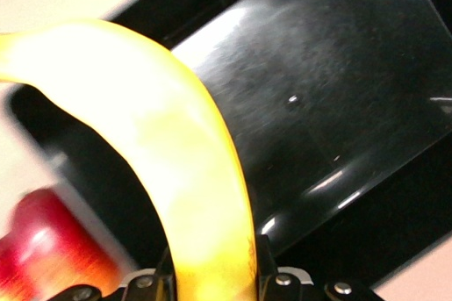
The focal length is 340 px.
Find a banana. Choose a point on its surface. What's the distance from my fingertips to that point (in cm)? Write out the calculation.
Where the fingertips would meet: pixel (220, 254), depth ~ 16.4 cm
Banana: pixel (161, 167), depth ~ 11.5 cm
Ahead = object depth - fingertip depth = 11.5 - 16.4 = -4.9 cm
Right of the fingertips ~ -1.7 cm
Down from the fingertips ~ -4.8 cm
Total distance = sqrt(ahead**2 + right**2 + down**2) = sqrt((-4.9)**2 + (-1.7)**2 + (-4.8)**2) = 7.1 cm
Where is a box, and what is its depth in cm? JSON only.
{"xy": [345, 104], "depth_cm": 30.9}
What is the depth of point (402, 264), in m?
0.223
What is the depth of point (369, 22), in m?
0.301
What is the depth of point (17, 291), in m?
0.266
